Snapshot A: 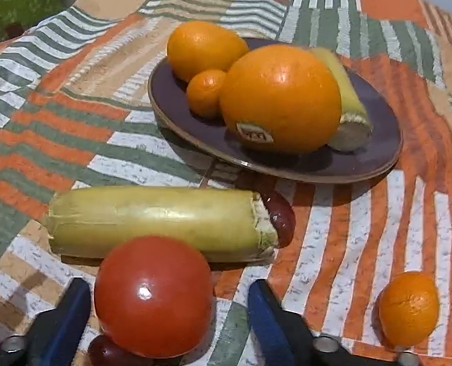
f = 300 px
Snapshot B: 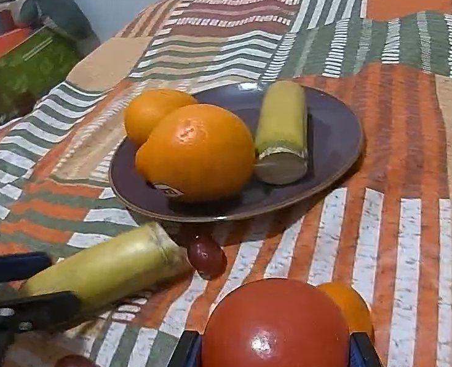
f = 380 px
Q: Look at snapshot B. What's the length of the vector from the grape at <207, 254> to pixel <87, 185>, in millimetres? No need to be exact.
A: 162 mm.
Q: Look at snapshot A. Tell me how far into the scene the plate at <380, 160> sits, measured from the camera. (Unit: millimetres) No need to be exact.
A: 174 mm.
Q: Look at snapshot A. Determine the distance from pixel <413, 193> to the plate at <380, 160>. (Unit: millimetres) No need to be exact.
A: 32 mm.
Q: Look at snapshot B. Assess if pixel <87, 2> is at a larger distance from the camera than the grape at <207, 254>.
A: Yes.
